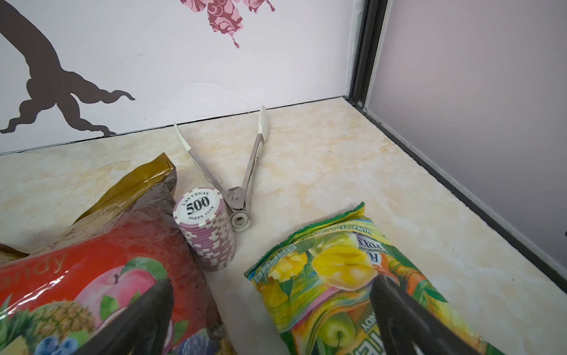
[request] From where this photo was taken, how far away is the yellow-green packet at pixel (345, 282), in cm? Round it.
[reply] 15
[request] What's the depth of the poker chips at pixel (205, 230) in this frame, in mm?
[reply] 157
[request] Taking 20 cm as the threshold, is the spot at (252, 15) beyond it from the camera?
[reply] Yes.
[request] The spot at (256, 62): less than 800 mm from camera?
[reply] Yes.
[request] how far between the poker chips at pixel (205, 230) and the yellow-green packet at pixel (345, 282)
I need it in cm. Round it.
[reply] 11
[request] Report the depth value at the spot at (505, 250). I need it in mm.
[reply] 204
